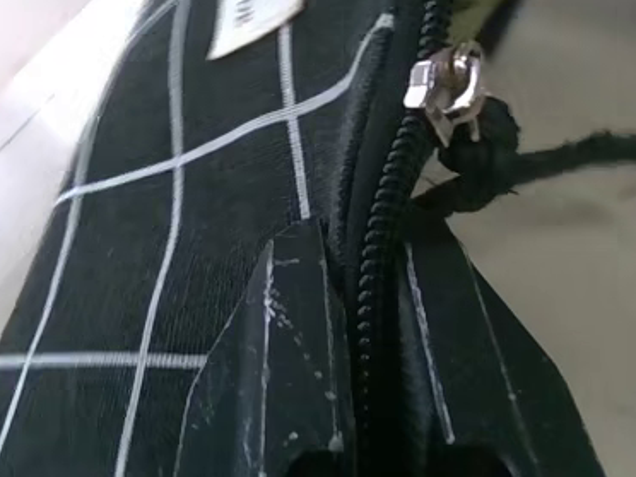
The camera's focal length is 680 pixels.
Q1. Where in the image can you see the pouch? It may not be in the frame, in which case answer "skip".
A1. [236, 180]

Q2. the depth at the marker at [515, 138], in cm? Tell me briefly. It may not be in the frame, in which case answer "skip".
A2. skip

